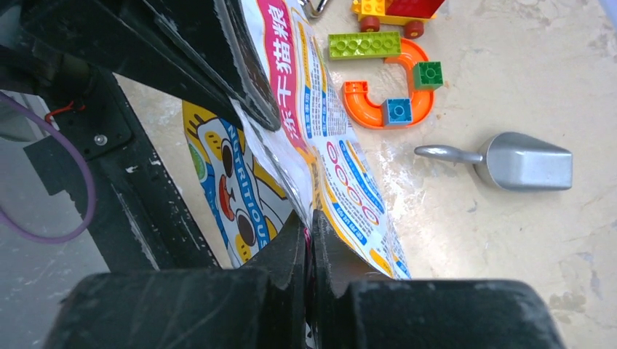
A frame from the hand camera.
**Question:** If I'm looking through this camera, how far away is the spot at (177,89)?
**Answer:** Roughly 10.4 centimetres.

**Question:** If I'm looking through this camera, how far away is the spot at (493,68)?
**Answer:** Roughly 46.6 centimetres.

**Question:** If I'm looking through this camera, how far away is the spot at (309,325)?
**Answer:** Roughly 10.5 centimetres.

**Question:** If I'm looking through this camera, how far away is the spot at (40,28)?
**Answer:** Roughly 8.0 centimetres.

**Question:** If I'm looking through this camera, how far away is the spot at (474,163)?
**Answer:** Roughly 43.5 centimetres.

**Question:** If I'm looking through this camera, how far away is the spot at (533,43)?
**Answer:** Roughly 47.9 centimetres.

